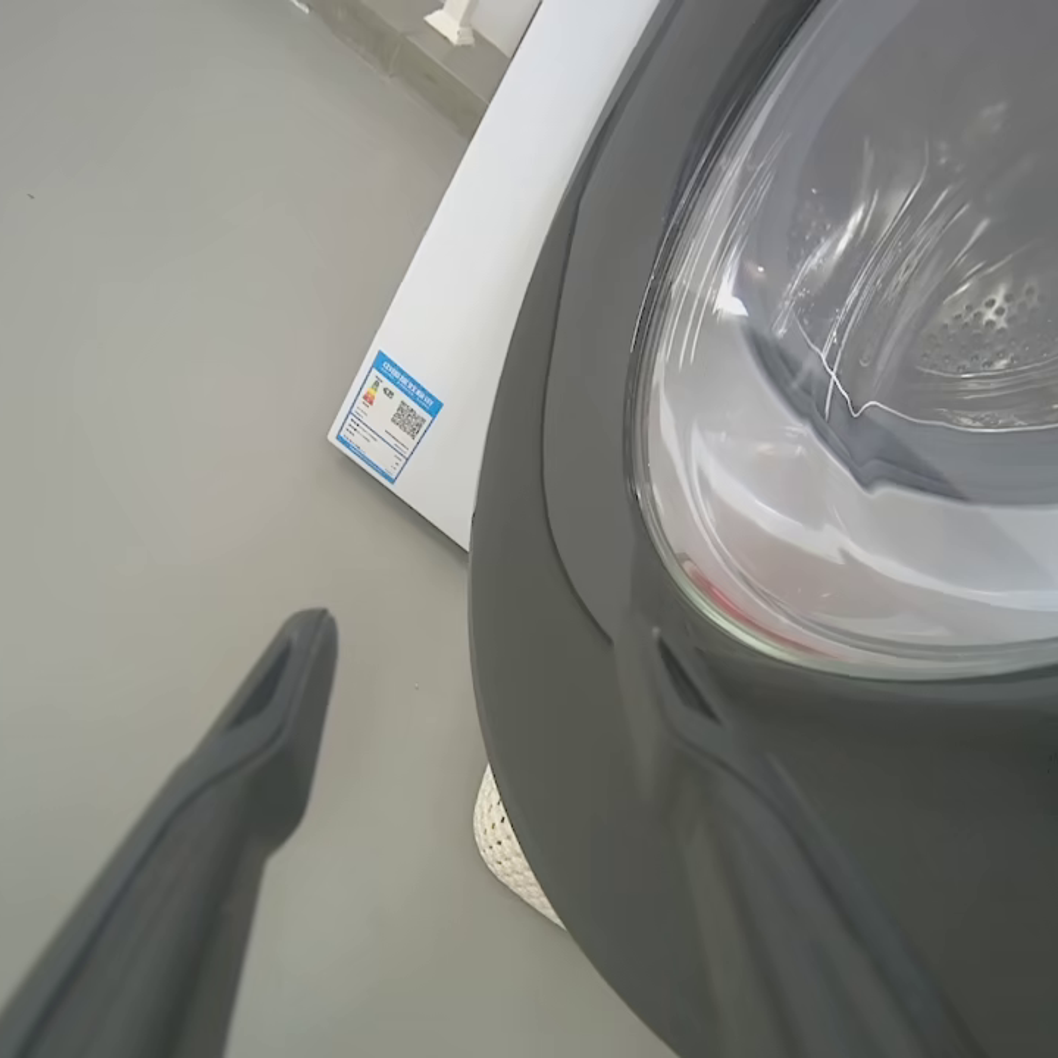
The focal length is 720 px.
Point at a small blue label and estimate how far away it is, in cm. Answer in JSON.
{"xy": [391, 409], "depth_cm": 59.5}
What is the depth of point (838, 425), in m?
0.478
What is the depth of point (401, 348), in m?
0.555
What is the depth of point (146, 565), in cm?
52.3
